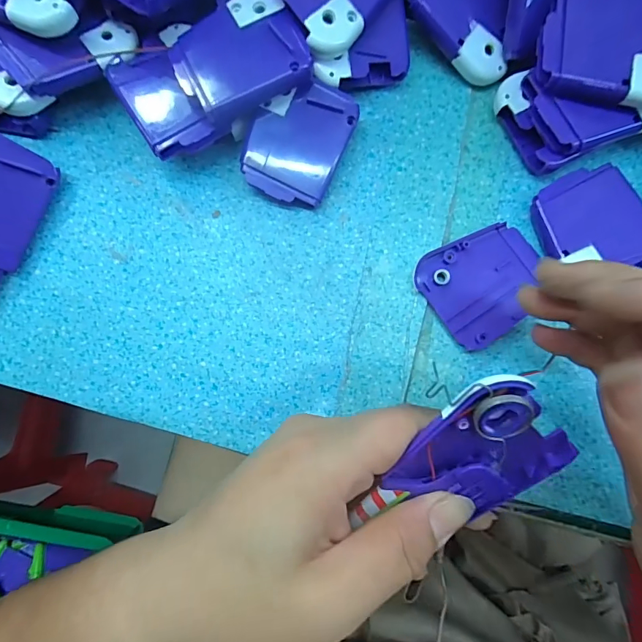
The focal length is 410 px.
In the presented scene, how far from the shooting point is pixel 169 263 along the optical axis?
223 mm

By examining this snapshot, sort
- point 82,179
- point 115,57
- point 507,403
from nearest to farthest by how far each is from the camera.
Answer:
point 507,403
point 115,57
point 82,179

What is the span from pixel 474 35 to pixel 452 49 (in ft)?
0.04

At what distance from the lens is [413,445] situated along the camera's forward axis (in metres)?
0.14

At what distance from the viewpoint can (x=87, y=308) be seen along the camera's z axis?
22.4 cm

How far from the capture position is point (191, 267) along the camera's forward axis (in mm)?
223

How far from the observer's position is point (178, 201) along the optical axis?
224mm

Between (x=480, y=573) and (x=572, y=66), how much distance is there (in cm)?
32.6

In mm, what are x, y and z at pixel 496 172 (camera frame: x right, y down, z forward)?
(93, -79, 219)

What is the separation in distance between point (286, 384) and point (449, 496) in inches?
3.90

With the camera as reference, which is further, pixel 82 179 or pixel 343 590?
pixel 82 179

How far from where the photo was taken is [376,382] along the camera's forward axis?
21.3 centimetres

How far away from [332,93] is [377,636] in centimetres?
31.4

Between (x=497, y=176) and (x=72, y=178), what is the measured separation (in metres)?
0.23

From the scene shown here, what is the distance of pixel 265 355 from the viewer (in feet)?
0.71

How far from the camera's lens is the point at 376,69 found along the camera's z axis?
0.21m

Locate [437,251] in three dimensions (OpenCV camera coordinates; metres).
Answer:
(0.060, -0.035, 0.211)

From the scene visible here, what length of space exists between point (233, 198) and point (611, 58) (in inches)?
7.39

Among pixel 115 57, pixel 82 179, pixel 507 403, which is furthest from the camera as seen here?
pixel 82 179

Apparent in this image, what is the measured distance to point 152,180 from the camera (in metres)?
0.23

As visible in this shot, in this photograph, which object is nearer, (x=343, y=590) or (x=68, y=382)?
(x=343, y=590)

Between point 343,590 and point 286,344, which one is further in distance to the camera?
point 286,344

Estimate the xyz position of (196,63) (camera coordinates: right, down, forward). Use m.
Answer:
(-0.059, -0.121, 0.194)
